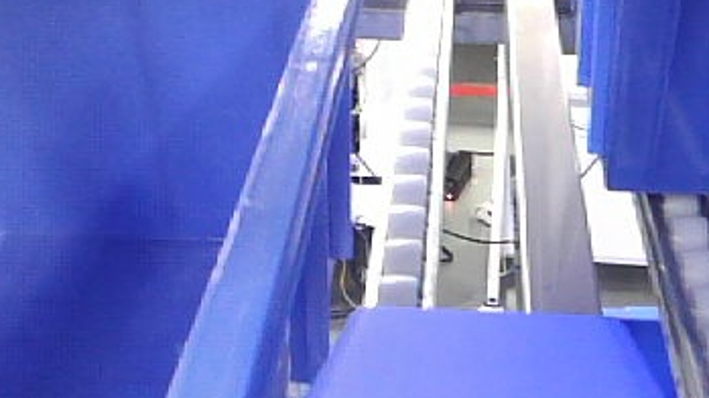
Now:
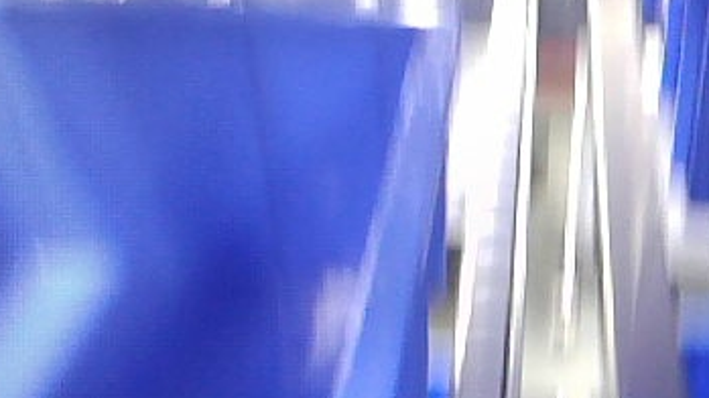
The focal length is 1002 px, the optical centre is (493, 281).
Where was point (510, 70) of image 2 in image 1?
[424, 50]
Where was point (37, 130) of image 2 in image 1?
out of view
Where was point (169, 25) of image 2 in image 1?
out of view
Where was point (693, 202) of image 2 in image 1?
[610, 171]
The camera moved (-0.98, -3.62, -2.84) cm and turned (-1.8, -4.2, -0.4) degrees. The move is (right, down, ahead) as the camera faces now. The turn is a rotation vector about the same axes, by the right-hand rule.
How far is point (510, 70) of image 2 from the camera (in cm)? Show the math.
Same point in image 1: (424, 50)
Lens distortion: small
With the camera's turn undone = (424, 50) rotated by (1.8, 4.2, 0.4) degrees = (499, 17)
Parallax in y = 17 - 70 = -53 px
Pixels from centre = 17 - 281 = -264 px
Depth = (focal length * move down - pixels from centre * move ahead) / parallax = (1002 * (-3.62) - (-264) * (-2.84)) / (-53) = (-3627.24 - 749.76) / (-53) = -4377 / (-53) = 82.6 cm
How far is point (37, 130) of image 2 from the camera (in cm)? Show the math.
Same point in image 1: out of view, so can't triangulate
Estimated depth ~ 55.4 cm
